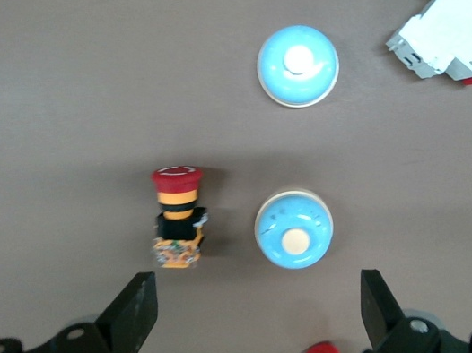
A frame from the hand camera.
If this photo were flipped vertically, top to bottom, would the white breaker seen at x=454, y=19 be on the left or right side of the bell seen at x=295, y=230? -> right
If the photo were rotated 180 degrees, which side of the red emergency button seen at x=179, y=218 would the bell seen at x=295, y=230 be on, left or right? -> left
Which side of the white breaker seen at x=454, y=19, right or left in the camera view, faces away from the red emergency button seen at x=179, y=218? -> right
